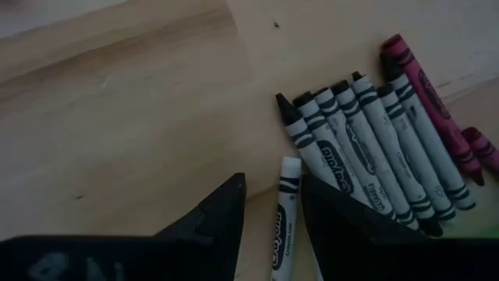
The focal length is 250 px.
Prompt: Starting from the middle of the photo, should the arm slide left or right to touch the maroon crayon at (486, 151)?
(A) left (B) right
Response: B

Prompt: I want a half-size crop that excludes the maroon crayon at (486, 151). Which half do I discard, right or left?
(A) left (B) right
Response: B

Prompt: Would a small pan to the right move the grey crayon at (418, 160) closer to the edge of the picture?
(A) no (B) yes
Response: A

